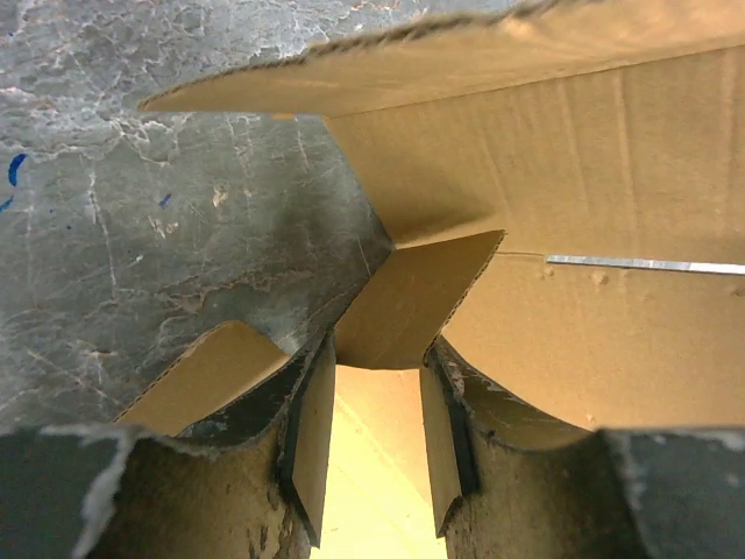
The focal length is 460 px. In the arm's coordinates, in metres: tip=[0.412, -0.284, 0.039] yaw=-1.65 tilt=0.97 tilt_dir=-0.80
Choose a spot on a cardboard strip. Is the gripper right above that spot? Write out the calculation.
Cardboard strip: pixel (394, 319)
Spot straight below the gripper: (372, 337)
Offset right in the image ≈ 0.006 m
Offset up in the image ≈ 0.005 m
Image right, in the arm's axes = (cos(yaw), sin(yaw)) = (cos(-1.65), sin(-1.65)) = (-0.079, -0.997)
Image up, in the arm's axes = (-sin(yaw), cos(yaw)) = (0.997, -0.079)
Move = offset right * image right + offset up * image up = 0.006 * (-0.079, -0.997) + 0.005 * (0.997, -0.079) = (0.005, -0.006) m
New position = tip + move = (0.412, -0.284) + (0.005, -0.006) = (0.417, -0.290) m
Distance to move = sqrt(0.005^2 + (-0.006)^2) = 0.008 m
Lined up (within 0.02 m)? 0.008 < 0.02, so yes
